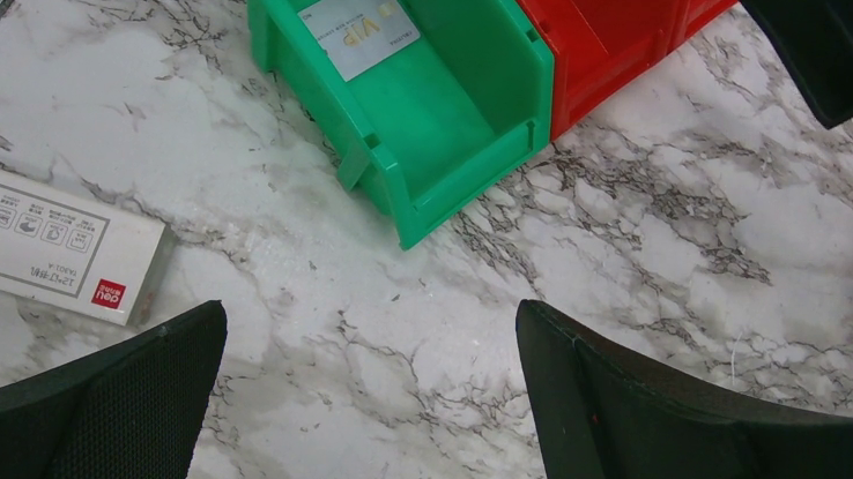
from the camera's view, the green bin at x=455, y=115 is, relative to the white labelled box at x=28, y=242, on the right.
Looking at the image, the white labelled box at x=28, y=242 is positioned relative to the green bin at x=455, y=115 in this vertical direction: down.
